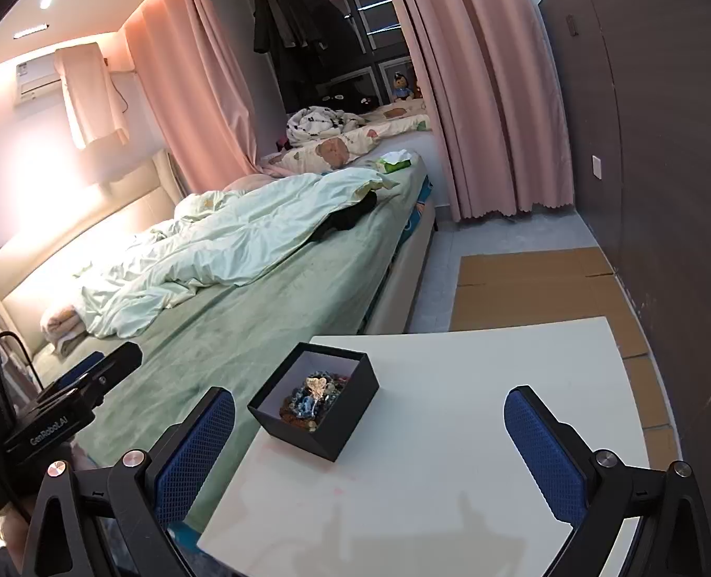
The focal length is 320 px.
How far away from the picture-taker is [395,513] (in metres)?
0.241

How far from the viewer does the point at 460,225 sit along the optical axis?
175.6cm

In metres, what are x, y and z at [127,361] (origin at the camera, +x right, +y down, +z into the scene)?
(-0.151, 0.047, 0.170)

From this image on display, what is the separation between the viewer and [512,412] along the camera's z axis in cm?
9.5

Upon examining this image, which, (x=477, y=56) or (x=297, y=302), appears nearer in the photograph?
(x=297, y=302)

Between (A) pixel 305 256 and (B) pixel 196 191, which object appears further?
(B) pixel 196 191

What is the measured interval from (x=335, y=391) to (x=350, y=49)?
9.211 ft

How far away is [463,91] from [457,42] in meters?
0.266

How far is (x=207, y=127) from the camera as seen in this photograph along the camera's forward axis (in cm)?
190.7

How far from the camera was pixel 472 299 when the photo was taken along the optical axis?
46.27 inches

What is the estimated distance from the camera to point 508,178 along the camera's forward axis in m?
1.448

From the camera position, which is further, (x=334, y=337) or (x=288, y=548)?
(x=334, y=337)

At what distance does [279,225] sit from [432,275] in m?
0.749

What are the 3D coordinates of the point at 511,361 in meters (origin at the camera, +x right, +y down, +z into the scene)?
(0.185, 0.086, 0.344)

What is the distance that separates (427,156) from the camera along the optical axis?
5.298 feet

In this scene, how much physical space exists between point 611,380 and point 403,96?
8.554 ft

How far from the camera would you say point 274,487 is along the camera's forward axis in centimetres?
29.8

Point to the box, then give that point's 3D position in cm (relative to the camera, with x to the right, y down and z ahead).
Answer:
[348,427], at (-0.9, 15.3, 33.2)
